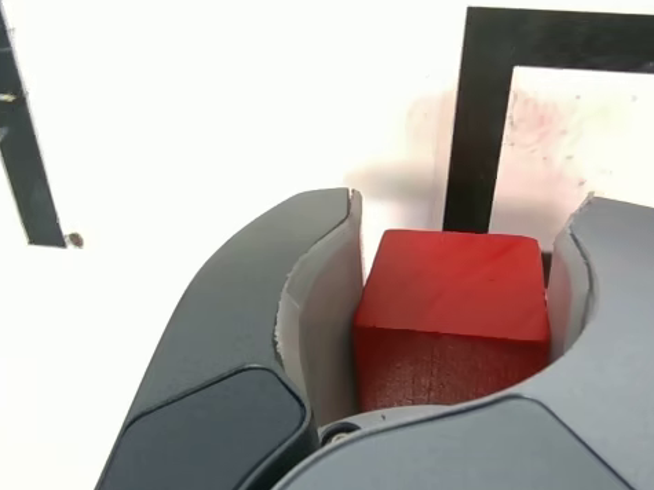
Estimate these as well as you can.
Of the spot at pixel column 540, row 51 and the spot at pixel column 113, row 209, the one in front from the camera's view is the spot at pixel column 540, row 51.
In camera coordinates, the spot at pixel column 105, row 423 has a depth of 12.2 inches.
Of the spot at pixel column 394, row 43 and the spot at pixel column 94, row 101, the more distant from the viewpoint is the spot at pixel column 94, row 101.
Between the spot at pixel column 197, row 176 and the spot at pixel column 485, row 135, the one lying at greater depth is the spot at pixel column 197, row 176.
